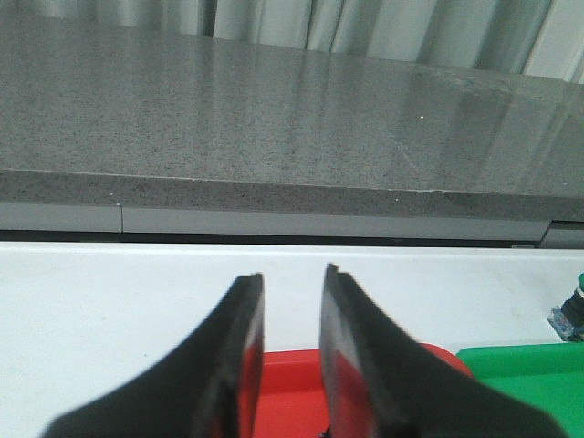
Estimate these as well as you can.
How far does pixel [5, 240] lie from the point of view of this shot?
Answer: Roughly 0.527 m
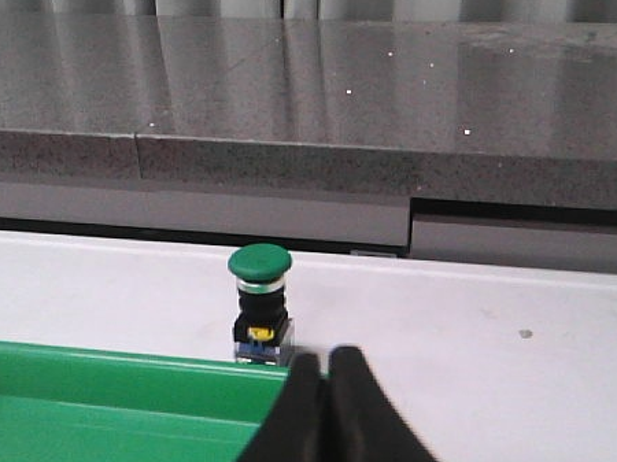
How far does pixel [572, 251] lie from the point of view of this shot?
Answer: Roughly 0.534 m
